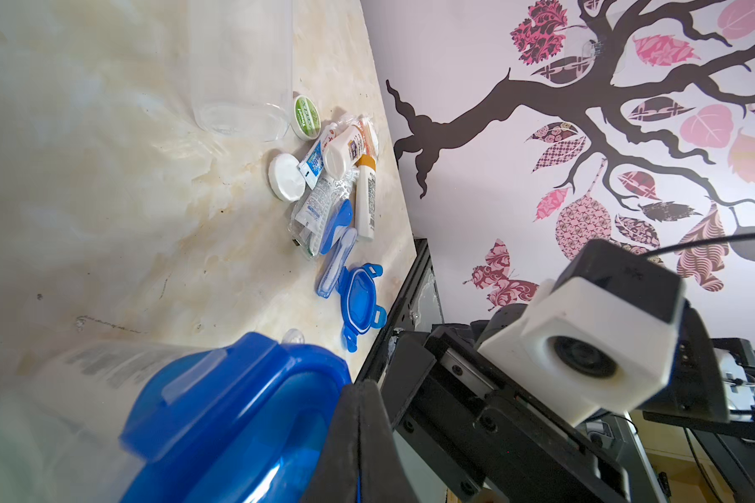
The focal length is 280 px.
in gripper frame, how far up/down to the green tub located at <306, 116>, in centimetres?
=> 6.1 centimetres up.
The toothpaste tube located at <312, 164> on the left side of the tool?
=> Yes.
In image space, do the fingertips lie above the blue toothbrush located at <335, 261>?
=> No.
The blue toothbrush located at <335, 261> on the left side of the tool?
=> Yes.
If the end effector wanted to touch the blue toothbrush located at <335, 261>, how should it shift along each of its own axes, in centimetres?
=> 2.3 centimetres left / 8.8 centimetres down / 23.4 centimetres forward.
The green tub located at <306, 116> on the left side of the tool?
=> Yes.
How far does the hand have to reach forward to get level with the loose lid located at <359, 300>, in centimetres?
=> 26.1 centimetres.
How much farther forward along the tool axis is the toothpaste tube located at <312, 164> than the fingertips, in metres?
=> 0.253 metres.
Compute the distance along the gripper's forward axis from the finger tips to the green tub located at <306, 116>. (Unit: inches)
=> 11.3 inches.
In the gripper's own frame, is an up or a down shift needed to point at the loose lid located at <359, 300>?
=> Down.
